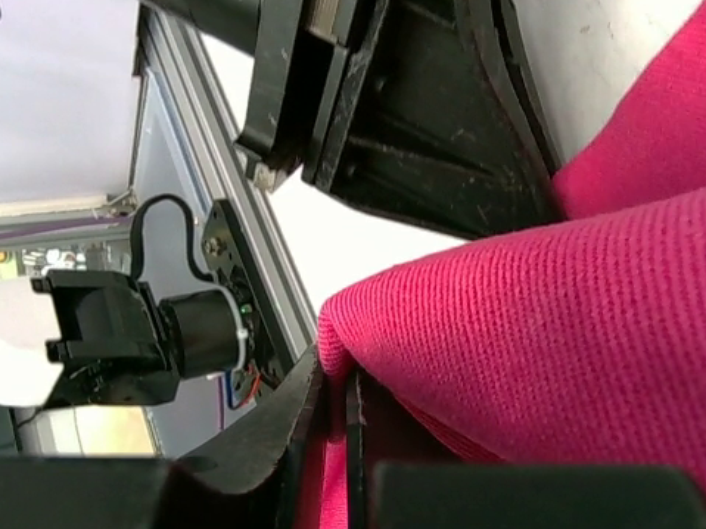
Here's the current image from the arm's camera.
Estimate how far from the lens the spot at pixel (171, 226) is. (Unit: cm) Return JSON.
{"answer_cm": 59.7}
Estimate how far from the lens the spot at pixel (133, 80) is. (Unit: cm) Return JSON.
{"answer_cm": 61.2}
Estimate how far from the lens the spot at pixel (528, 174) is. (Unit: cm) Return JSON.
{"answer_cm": 16.2}
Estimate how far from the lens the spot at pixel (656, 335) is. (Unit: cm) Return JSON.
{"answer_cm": 8.2}
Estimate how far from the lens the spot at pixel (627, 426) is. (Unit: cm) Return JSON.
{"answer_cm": 8.6}
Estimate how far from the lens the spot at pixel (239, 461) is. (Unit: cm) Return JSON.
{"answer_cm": 7.4}
